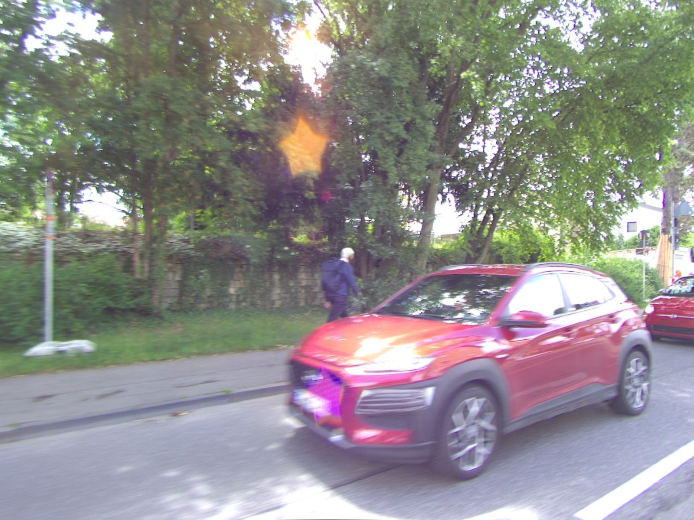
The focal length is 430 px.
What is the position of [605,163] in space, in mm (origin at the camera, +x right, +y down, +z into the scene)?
(8809, -3175, 14947)

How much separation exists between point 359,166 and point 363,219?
218cm

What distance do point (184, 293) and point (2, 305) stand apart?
14.4ft

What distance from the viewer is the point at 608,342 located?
4.36 m

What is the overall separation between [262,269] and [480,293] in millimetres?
7892

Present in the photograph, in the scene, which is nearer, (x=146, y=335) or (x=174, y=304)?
(x=146, y=335)

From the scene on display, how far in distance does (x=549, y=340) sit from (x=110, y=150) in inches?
320

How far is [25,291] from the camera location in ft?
21.4

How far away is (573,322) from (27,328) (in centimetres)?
755

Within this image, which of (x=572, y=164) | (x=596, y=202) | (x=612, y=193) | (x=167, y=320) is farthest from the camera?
(x=596, y=202)

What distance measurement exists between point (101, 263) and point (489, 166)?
36.5ft

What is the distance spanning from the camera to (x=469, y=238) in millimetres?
15835

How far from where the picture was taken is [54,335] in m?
5.99

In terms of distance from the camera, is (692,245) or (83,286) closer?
(83,286)

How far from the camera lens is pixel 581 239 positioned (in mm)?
17301

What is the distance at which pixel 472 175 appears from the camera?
53.9 feet

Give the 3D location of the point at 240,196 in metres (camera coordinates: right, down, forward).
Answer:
(-2.24, -1.28, 8.91)

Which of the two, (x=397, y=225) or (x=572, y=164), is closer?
(x=397, y=225)

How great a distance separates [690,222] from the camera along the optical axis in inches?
1503

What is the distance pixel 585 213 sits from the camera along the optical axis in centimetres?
1708

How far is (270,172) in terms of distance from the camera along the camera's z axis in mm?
11566

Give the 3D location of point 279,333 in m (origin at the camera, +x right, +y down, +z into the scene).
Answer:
(-1.27, 1.31, 7.91)

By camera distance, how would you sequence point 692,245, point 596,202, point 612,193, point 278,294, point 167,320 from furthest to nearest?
point 692,245 > point 596,202 > point 612,193 > point 278,294 > point 167,320
